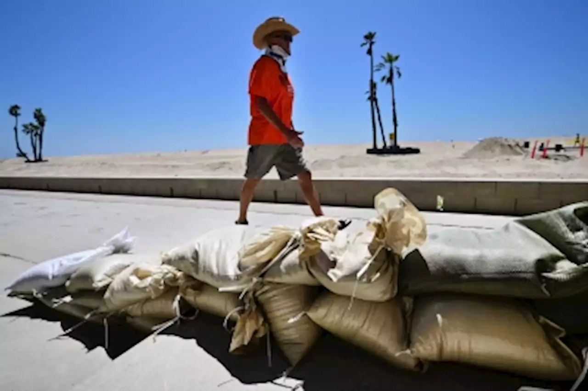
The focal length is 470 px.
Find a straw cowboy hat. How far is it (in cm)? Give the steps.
Pixel: (271, 29)
Opposite edges: (253, 38), (289, 23)
Apparent span = √((289 - 253)² + (38 - 23)²) = 39 px
Physical span ≈ 32.2 cm
Distance from the camera = focal length · physical span / apparent span = 470 · 32.2 / 39 = 388.1 cm
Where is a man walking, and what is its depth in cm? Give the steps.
Pixel: (274, 117)
Opposite edges: (245, 223), (270, 19)
Apparent span = √((270 - 245)² + (223 - 19)²) = 206 px
Physical span ≈ 176.3 cm
Distance from the camera = focal length · physical span / apparent span = 470 · 176.3 / 206 = 402.2 cm
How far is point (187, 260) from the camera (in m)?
2.610
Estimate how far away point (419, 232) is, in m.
2.122
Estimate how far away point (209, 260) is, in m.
2.529
